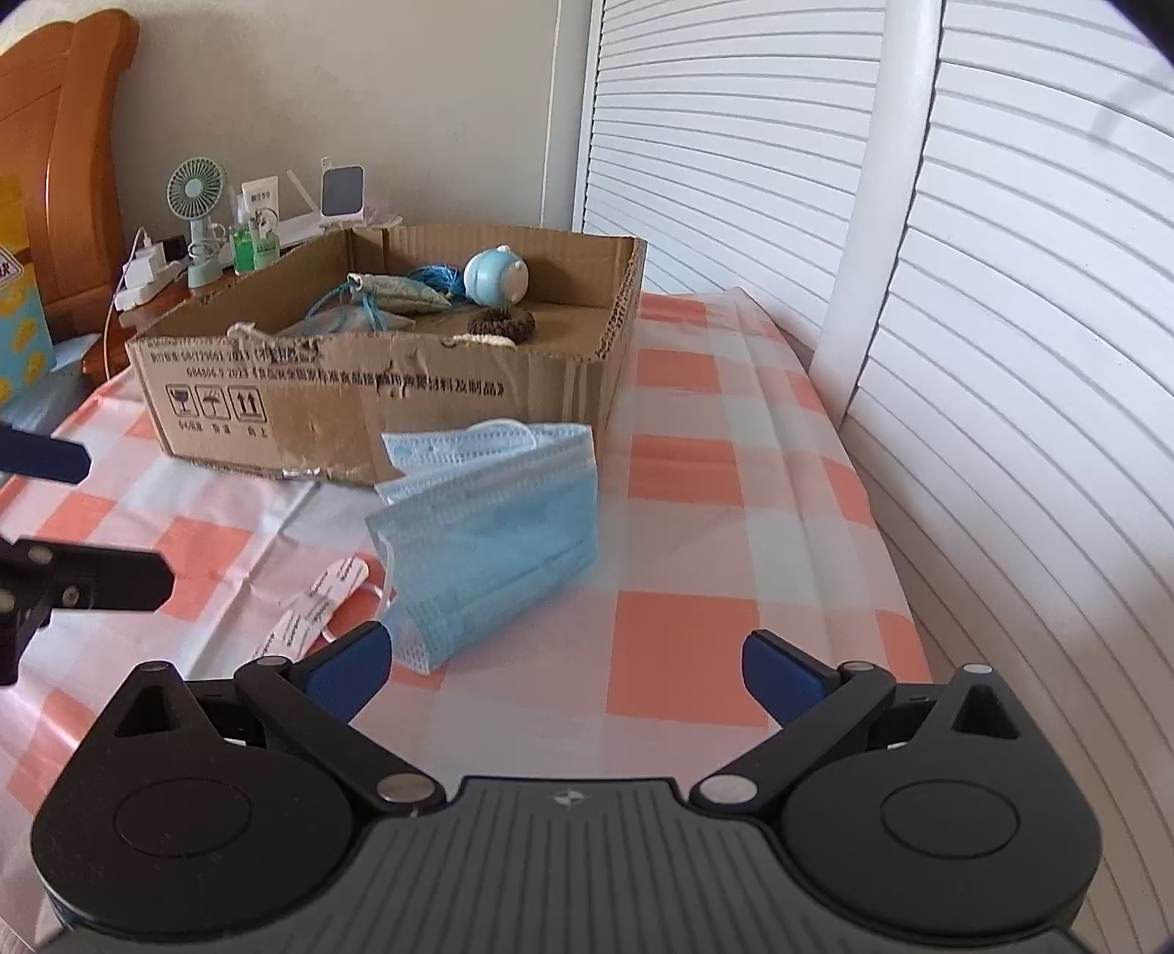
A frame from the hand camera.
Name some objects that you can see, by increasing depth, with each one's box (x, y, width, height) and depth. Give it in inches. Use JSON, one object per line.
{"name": "blue face mask", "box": [367, 421, 231, 253], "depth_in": 7.4}
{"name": "brown cardboard box", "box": [128, 225, 517, 260], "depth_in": 8.6}
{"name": "brown fuzzy ring", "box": [467, 307, 69, 37], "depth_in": 13.4}
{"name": "green handheld fan", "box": [167, 157, 60, 132], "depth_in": 23.0}
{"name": "white power adapter", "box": [124, 238, 43, 51], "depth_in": 23.4}
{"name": "green bottle", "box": [249, 225, 31, 46], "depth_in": 24.7}
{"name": "green bottle", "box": [232, 194, 23, 81], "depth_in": 26.1}

